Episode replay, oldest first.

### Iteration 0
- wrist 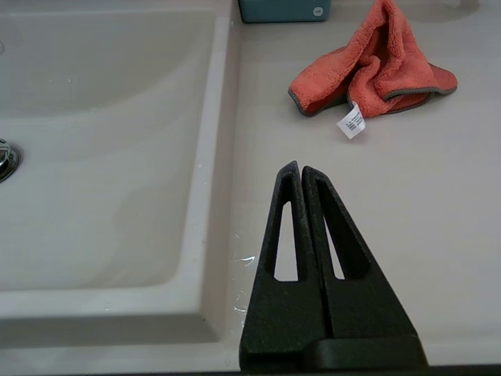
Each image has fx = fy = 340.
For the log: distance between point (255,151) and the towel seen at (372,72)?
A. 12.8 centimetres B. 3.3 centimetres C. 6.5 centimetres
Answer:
A

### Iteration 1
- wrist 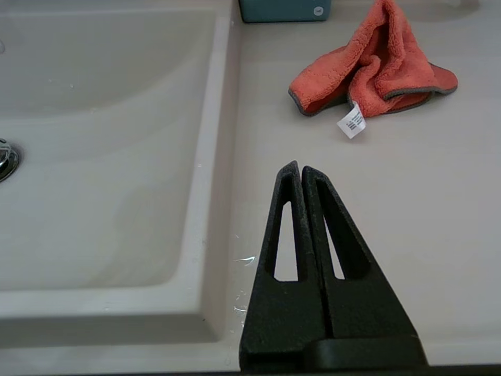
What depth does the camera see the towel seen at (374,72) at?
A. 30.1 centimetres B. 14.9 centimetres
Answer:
A
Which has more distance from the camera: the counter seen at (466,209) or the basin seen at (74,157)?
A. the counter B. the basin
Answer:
B
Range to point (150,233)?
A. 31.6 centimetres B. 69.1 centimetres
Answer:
A
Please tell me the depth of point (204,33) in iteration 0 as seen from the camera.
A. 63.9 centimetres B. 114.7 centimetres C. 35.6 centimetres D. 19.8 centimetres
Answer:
C

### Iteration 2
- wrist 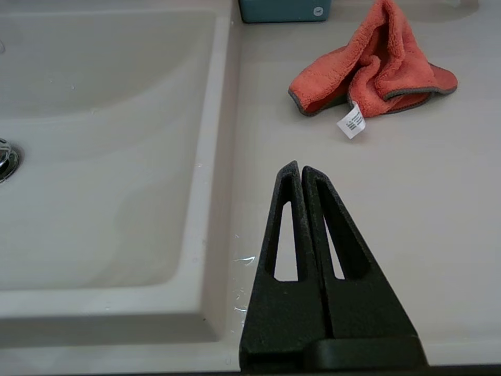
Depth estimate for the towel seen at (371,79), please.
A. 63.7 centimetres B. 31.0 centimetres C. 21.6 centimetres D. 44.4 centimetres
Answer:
B
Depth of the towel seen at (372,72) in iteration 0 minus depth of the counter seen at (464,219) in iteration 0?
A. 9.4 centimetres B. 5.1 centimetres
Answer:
B
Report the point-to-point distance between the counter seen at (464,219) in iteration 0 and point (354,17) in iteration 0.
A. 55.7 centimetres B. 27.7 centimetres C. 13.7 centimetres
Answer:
B

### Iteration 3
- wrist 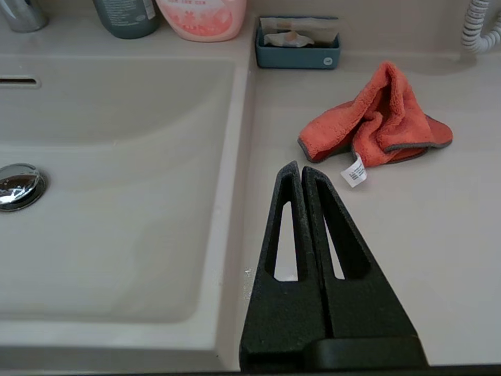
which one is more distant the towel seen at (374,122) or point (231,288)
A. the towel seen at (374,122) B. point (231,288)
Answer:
A

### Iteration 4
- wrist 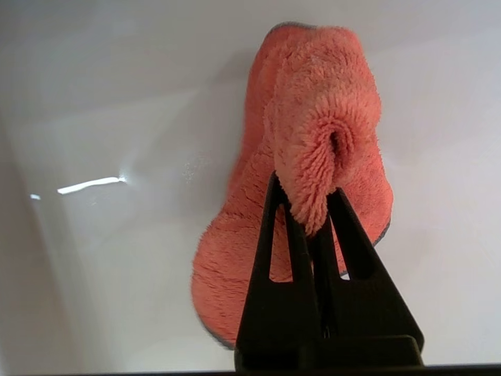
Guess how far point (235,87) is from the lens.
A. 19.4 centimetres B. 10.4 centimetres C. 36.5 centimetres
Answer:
A

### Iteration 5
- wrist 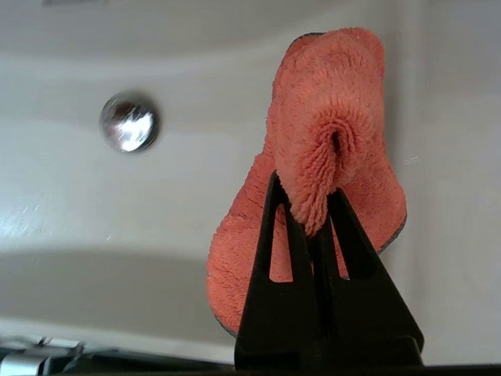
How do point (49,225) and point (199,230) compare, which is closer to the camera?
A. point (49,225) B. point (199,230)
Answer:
B
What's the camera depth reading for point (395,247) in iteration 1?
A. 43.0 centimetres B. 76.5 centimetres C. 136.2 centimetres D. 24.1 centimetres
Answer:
D
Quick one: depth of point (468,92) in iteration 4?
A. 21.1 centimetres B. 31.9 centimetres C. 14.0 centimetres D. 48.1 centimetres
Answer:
A
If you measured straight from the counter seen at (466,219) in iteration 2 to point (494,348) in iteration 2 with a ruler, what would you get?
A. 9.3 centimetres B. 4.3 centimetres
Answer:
A
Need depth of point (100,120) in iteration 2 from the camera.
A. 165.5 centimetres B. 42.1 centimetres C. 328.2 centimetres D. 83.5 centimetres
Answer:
B
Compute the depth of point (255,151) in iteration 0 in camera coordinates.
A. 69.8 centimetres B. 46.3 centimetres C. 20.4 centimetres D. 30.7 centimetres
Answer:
D
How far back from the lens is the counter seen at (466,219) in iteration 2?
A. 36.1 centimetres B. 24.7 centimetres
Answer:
B
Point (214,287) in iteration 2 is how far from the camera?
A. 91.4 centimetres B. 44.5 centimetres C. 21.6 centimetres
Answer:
C
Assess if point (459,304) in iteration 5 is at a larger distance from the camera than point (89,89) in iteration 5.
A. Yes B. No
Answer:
B
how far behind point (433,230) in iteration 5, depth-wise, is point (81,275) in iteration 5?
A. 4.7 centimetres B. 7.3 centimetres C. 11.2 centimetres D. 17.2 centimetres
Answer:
D
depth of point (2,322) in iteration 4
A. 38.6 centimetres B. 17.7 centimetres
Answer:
B
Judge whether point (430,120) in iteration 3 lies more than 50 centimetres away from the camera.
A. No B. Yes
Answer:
A
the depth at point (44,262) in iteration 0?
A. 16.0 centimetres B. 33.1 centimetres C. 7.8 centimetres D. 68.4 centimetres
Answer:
B
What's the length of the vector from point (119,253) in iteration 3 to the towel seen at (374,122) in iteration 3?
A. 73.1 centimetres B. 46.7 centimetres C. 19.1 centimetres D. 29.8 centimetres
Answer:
D
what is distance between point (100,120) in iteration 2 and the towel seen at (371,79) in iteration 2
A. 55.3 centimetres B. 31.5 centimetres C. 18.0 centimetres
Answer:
B
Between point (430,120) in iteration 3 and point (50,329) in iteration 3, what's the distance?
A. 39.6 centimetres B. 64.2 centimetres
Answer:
A
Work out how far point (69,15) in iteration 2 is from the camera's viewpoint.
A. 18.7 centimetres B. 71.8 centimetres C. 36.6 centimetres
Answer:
C
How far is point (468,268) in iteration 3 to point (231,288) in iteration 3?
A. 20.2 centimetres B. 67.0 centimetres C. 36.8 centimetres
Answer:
A
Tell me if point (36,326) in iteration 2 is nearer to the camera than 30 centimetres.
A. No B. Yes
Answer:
B
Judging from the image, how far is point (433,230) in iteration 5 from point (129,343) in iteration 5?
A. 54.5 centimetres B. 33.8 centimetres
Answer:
B
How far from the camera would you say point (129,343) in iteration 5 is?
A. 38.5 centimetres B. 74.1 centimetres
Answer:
A
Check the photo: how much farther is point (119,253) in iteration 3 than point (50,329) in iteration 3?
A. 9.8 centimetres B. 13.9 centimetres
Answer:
B
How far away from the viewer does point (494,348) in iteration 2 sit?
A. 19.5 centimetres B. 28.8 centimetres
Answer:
A
